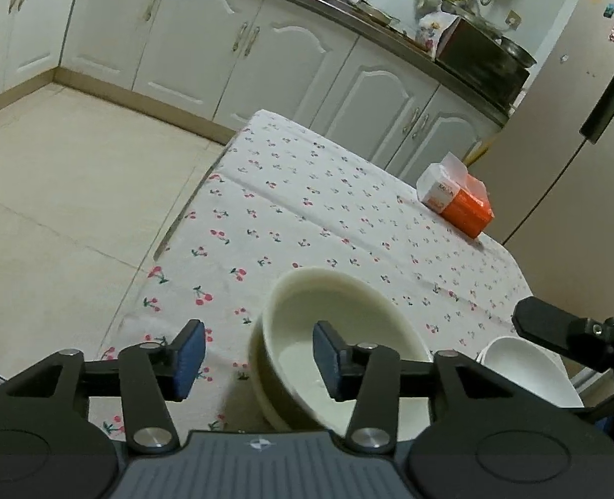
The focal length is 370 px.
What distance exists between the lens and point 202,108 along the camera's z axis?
1.369m

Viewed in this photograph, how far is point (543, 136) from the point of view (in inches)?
35.02

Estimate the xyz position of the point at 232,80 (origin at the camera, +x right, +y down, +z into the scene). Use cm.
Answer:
(-27.1, -63.8, 130.4)

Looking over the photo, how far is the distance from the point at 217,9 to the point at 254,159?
1.081m

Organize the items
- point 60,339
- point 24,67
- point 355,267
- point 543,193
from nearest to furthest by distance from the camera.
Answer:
point 355,267
point 60,339
point 543,193
point 24,67

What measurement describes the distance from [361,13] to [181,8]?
0.787 meters

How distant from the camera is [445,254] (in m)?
0.466

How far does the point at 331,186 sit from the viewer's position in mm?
446

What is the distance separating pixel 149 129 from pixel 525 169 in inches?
52.46

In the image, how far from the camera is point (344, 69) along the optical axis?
1284mm

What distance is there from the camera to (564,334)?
0.118m

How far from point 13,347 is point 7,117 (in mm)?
944

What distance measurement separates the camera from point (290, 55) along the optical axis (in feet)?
4.108

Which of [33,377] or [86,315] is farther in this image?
[86,315]

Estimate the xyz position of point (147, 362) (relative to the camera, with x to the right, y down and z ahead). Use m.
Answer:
(-0.039, 0.028, 0.085)

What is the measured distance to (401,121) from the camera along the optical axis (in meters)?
1.407

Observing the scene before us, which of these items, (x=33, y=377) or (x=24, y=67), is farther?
(x=24, y=67)

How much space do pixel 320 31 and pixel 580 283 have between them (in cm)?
114.4

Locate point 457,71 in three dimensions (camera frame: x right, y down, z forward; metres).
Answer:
(0.650, -0.734, 1.372)

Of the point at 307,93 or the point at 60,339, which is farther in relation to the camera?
the point at 307,93

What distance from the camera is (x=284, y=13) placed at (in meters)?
1.154

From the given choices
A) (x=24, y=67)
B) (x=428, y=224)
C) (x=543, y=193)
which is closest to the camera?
(x=428, y=224)

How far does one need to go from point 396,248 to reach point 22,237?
0.873m
